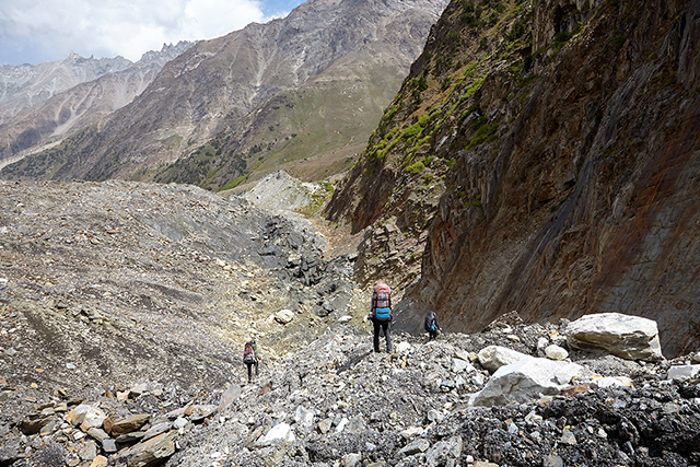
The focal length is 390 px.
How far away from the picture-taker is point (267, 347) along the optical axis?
2006cm

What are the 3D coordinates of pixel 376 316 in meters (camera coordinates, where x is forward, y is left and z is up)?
(8.52, -0.58, -1.80)

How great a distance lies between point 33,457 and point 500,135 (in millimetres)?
19500

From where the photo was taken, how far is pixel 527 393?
207 inches

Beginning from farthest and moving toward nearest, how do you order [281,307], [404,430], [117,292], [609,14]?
[281,307] → [117,292] → [609,14] → [404,430]

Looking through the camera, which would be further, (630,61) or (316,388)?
(630,61)

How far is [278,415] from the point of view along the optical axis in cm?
790

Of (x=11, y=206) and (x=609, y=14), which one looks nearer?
(x=609, y=14)

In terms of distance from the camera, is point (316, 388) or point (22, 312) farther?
point (22, 312)

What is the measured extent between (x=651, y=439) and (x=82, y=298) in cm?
2025

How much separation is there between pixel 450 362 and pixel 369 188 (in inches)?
1231

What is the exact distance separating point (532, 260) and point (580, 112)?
5893mm

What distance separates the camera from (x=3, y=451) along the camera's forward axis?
910 centimetres

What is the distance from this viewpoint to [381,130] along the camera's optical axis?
45000 mm

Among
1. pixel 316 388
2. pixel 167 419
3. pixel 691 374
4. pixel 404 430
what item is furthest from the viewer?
pixel 167 419

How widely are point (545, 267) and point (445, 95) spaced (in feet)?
94.1

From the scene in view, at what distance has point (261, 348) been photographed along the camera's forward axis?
65.1ft

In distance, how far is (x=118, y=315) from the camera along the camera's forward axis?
16.9 meters

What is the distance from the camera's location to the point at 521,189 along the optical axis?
50.5 feet

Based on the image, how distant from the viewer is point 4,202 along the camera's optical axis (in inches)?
1045

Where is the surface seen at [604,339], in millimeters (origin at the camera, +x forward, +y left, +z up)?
(6379, -4121, -1719)

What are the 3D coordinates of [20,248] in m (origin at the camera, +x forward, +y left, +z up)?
(21.28, 17.83, -0.83)

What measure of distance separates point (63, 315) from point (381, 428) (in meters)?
14.0
